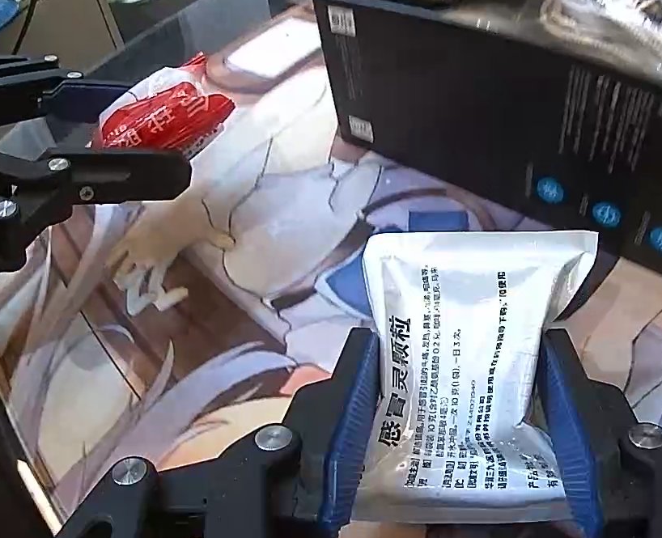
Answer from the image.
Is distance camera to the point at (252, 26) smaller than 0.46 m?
Yes

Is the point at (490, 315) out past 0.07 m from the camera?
Yes

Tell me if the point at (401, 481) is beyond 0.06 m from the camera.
Yes

